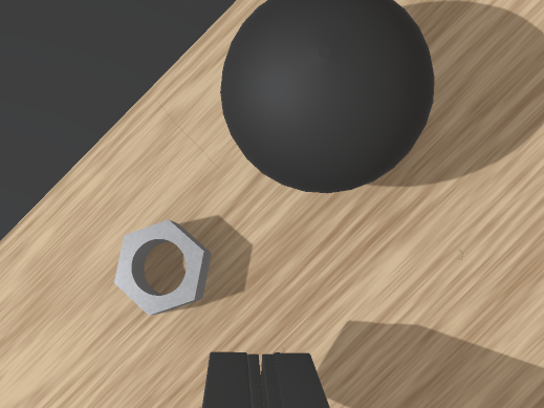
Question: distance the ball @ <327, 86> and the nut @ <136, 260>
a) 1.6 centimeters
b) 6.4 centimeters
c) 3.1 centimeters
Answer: b

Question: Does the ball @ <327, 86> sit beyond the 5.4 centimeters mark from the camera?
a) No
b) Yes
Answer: b

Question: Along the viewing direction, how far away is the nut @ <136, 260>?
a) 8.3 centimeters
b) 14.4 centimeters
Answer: b

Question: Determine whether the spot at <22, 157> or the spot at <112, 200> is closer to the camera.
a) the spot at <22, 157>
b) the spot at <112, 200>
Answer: b

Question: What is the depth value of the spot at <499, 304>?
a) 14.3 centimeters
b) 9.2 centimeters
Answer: a

